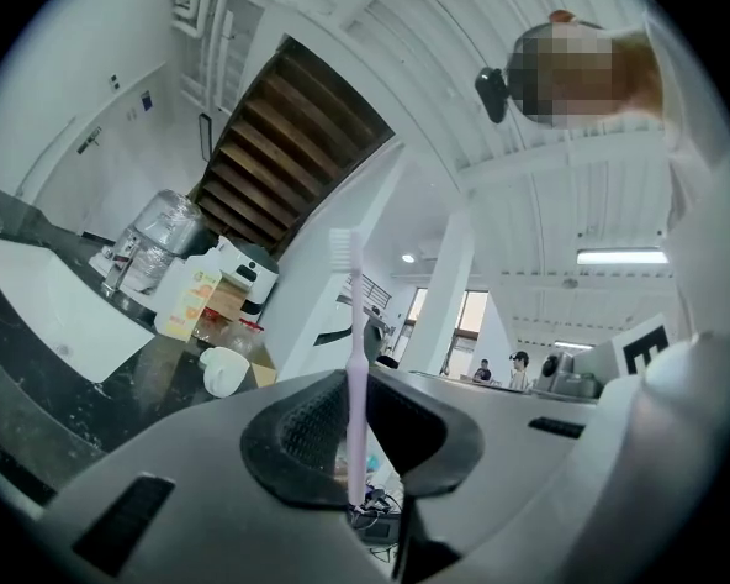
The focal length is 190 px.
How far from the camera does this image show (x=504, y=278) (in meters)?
2.65

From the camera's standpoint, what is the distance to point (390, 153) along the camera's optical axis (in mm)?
1519

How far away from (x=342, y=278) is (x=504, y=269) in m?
2.75

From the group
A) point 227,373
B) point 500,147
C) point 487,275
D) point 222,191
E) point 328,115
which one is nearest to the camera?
point 227,373

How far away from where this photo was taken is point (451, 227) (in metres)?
1.73

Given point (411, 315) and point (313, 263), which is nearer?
point (313, 263)

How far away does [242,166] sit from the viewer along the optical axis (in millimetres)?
1482

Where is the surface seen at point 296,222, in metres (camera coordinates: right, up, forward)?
(-0.831, 0.841, 2.090)

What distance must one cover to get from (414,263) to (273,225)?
8.028ft

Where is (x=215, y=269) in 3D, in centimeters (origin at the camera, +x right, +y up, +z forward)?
(-40.6, 5.8, 41.8)

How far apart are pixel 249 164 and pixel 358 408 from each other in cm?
233.8

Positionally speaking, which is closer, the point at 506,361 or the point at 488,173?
the point at 488,173

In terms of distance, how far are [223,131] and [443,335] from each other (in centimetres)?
269.6

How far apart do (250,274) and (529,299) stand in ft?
13.77

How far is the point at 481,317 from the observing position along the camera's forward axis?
424.5 cm

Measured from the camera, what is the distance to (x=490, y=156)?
4.251 feet

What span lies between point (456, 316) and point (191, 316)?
1.61 m

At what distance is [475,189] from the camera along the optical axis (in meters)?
1.65

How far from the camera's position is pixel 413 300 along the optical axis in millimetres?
4045

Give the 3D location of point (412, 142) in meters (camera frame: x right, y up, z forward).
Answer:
(0.407, 1.240, 1.270)

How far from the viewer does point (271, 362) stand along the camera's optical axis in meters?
0.92

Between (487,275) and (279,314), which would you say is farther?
(487,275)

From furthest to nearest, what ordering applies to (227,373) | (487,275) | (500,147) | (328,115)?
(487,275) → (328,115) → (500,147) → (227,373)
